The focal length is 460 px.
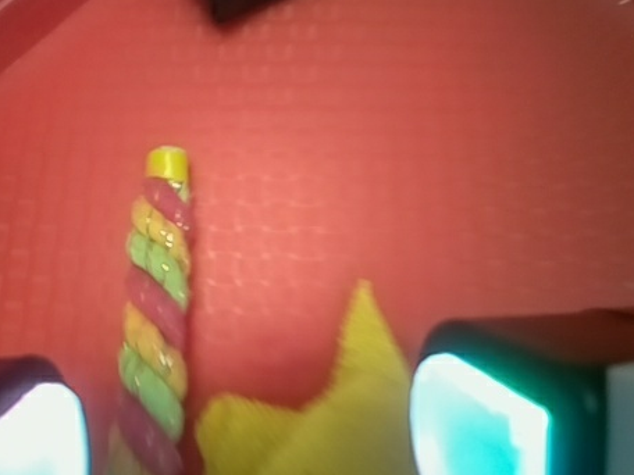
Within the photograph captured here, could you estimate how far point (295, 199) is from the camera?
0.148 metres

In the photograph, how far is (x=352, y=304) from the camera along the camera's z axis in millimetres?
139

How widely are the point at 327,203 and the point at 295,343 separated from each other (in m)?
0.045

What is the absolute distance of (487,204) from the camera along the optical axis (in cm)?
15.4

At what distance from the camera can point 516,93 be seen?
0.532ft

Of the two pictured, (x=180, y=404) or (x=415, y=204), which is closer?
(x=180, y=404)

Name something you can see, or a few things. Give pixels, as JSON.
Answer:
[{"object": "rope", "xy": [157, 302]}]

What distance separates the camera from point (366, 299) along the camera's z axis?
139 millimetres

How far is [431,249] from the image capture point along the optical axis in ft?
0.491

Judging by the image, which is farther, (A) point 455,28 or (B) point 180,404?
(A) point 455,28

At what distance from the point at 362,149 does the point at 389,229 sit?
0.028m

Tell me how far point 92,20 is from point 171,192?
0.250 feet

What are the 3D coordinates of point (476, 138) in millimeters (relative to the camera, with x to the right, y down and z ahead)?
(53, -33, 158)

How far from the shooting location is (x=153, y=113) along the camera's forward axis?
0.147 metres

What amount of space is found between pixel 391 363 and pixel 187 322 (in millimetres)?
61

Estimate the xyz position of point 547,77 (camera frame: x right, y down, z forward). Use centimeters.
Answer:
(8.0, -5.6, 16.5)

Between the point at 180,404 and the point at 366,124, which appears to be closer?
the point at 180,404

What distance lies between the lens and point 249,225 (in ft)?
0.474
